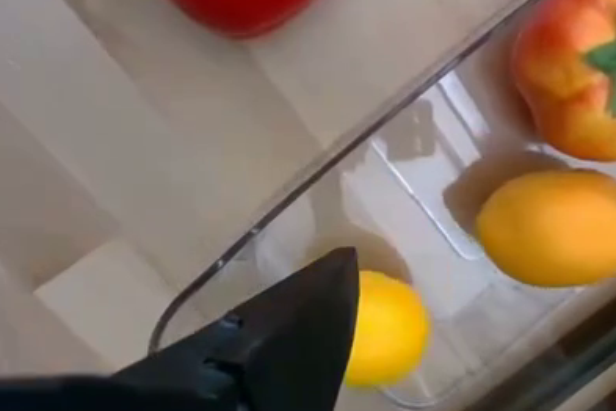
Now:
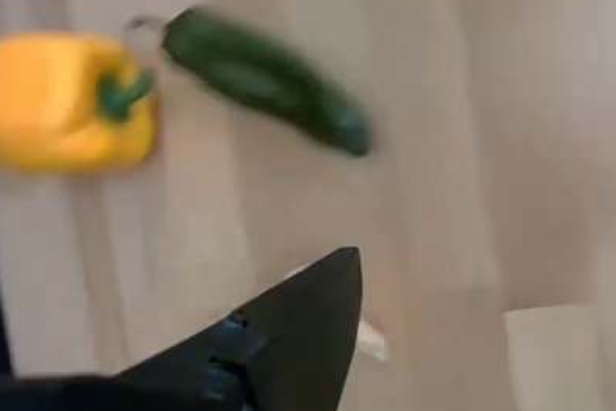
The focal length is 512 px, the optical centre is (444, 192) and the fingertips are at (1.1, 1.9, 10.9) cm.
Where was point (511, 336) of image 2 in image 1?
[55, 309]
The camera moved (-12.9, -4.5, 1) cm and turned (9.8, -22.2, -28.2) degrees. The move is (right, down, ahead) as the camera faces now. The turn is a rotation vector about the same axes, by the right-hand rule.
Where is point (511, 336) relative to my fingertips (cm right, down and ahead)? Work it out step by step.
In image 1: (55, 309)
Lens distortion: small
Corrected for the turn = (55, 309) rotated by (-9.8, 22.2, 28.2) degrees = (270, 246)
Shift in x = 270 - 511 = -241 px
Pixels from centre = 270 - 444 = -174 px
Depth = (focal length * move right - pixels from centre * move ahead) / shift = (512 * (-12.9) - (-174) * 1) / (-241) = (-6604.8 - (-174)) / (-241) = -6430.8 / (-241) = 26.7 cm
Right of the camera = (x - centre x) * depth / focal length = (511 - 444) * 26.7 / 512 = 3.5 cm
Down from the camera = (y - centre y) * depth / focal length = (336 - 192) * 26.7 / 512 = 7.5 cm
Offset = (right, down, depth) - fingertips = (3.5, 7.5, 26.7) - (1.1, 1.9, 10.9) = (2.4, 5.6, 15.8) cm
Would the fingertips close on that exact spot? no
